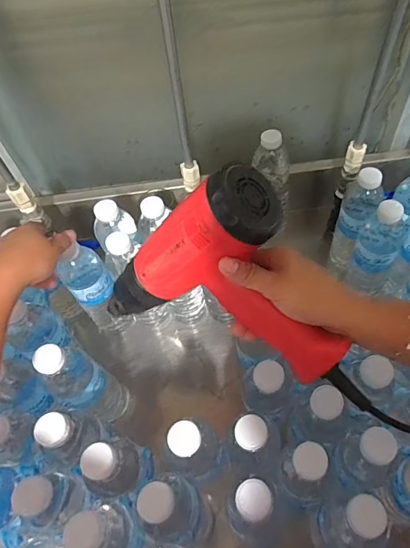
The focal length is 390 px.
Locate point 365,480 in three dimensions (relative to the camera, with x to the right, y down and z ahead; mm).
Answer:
(189, 243, 445)

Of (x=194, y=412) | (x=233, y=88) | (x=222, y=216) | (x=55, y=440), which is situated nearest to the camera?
(x=222, y=216)

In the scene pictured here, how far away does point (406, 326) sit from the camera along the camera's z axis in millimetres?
288

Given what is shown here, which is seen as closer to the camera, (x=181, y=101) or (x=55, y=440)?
(x=55, y=440)

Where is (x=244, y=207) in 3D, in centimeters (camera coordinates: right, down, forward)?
(3.2, -5.2, 30.6)

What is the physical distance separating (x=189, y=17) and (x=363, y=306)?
705 mm

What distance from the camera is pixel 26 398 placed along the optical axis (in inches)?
18.74

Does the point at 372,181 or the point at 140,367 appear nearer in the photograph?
the point at 372,181

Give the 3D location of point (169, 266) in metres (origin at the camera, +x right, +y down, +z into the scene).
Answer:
(-0.031, -0.007, 0.360)

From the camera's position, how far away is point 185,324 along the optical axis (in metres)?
0.685

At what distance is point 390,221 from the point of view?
488mm

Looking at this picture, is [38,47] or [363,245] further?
[38,47]

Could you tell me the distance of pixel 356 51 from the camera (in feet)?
2.010

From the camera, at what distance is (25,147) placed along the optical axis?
0.715m

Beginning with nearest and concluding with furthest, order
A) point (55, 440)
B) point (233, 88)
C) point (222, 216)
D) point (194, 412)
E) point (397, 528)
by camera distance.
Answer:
1. point (222, 216)
2. point (55, 440)
3. point (397, 528)
4. point (194, 412)
5. point (233, 88)

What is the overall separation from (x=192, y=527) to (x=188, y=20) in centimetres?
82.7

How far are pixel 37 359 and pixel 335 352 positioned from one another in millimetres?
309

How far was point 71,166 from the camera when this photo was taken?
77.7 centimetres

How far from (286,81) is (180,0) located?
0.876ft

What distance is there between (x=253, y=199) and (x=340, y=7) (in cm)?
65.8

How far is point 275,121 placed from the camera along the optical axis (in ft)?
2.311

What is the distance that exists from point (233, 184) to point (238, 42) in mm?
641

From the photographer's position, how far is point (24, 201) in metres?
0.592
